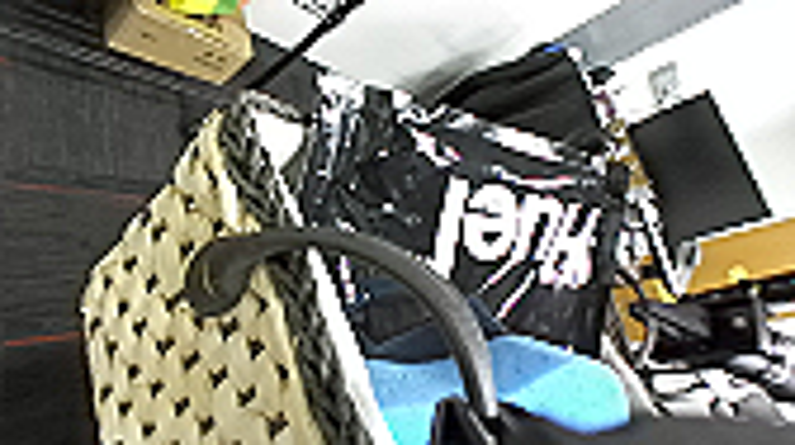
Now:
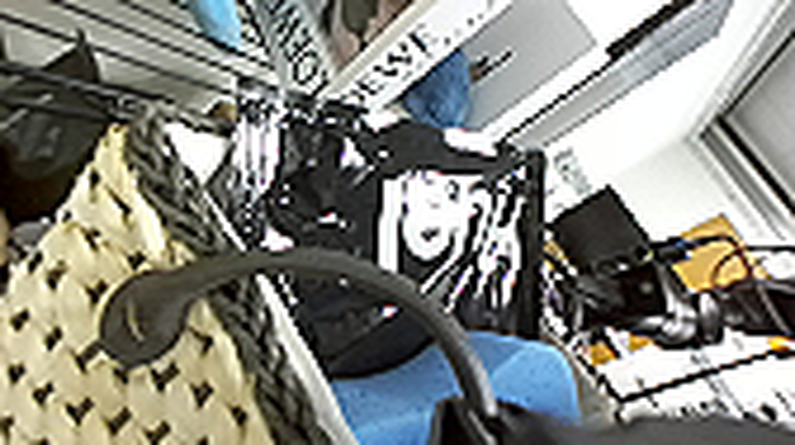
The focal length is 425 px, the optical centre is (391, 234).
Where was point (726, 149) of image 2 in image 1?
out of view
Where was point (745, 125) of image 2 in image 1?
out of view
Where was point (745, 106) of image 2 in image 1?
out of view
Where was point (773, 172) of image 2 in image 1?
out of view
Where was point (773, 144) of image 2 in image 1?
out of view
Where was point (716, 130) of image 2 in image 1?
out of view
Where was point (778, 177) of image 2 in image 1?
out of view
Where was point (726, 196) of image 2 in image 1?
out of view
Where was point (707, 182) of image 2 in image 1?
out of view
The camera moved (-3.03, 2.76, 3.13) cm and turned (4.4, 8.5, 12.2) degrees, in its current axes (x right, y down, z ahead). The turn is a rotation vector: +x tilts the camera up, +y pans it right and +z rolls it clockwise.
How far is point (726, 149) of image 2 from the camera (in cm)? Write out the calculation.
In image 1: out of view, so can't triangulate
Depth ≈ 340.8 cm
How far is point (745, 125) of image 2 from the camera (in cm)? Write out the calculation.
In image 1: out of view, so can't triangulate
Depth ≈ 332.2 cm
